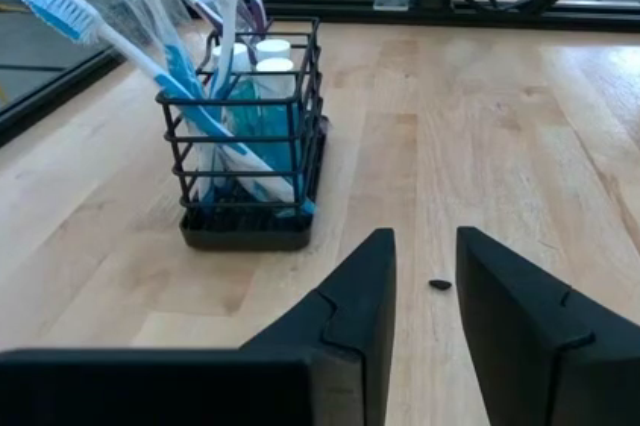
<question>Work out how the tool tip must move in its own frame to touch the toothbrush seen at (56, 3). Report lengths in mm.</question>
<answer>left by 154 millimeters, up by 46 millimeters and forward by 132 millimeters</answer>
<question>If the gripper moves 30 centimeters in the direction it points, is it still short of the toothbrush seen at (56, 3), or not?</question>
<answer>no</answer>
